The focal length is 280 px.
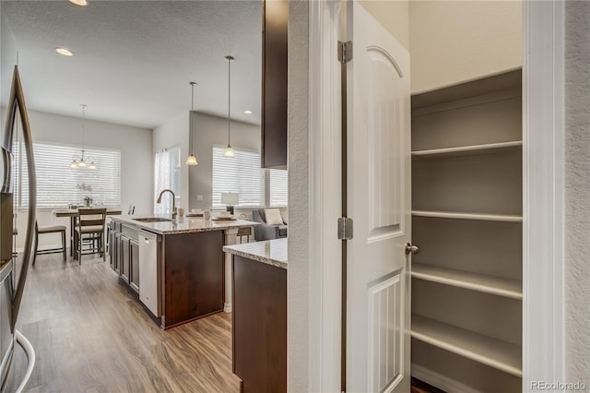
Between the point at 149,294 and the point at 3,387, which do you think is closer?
the point at 3,387

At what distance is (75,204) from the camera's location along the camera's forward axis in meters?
6.24

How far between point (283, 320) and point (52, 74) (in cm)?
502

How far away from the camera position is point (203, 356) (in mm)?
2137

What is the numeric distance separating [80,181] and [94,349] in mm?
5482

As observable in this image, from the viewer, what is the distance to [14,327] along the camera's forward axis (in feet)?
4.50

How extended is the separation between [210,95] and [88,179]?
380cm

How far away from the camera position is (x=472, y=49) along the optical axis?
1.60 meters

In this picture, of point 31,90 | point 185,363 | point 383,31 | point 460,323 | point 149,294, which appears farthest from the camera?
point 31,90

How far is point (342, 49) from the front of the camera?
118 cm

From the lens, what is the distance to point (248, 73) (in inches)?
163

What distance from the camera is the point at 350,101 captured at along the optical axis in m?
1.15

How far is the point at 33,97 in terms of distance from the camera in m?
4.95

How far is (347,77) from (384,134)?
0.35 m

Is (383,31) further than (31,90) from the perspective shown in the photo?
No

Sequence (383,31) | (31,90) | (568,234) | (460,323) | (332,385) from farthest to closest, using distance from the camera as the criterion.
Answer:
(31,90) → (460,323) → (383,31) → (332,385) → (568,234)

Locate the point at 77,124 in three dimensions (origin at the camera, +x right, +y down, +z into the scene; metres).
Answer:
(-4.86, -1.62, 6.29)

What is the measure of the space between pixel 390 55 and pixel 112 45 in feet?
11.2

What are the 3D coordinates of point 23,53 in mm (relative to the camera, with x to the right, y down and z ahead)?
(-3357, -1761, 3471)

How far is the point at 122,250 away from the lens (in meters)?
3.54

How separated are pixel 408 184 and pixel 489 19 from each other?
99cm

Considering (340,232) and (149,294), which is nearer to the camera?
(340,232)

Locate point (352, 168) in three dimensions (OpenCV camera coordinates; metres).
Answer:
(0.24, -0.11, 1.15)
